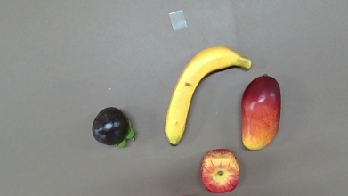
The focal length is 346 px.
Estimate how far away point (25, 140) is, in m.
0.608
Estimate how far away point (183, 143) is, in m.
0.605
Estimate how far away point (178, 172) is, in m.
0.613
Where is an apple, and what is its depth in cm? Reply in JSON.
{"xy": [219, 170], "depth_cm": 55.0}
